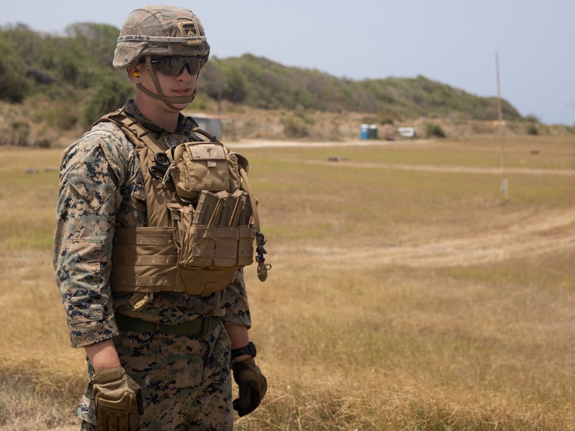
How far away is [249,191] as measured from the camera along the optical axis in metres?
2.38

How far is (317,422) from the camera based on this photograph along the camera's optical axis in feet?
11.1

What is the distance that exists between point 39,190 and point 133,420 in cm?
1852

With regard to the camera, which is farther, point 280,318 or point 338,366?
point 280,318

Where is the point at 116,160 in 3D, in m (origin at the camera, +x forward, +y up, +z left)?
(2.18, 0.17, 0.54)

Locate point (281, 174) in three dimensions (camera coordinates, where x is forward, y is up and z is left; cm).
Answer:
(2791, 164, 26)

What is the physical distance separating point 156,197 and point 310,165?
30939 millimetres

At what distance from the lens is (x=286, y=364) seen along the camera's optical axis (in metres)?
4.98

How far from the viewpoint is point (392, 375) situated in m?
4.27

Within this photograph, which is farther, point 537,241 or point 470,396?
point 537,241

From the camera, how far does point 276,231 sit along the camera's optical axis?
1456cm

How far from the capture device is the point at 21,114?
4535cm

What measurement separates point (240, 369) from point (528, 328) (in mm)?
5926

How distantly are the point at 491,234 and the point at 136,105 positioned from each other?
532 inches

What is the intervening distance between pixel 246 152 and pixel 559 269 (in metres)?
31.0

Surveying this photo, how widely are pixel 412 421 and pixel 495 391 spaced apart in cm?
151

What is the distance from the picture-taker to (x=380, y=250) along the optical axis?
1306 cm

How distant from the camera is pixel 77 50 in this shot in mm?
77149

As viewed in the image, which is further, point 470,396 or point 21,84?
point 21,84

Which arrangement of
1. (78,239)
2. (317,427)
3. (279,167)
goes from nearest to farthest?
(78,239)
(317,427)
(279,167)

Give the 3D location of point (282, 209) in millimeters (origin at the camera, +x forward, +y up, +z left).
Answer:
(18266, 170, 137)

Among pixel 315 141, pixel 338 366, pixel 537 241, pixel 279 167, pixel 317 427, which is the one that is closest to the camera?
pixel 317 427

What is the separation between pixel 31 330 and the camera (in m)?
5.46
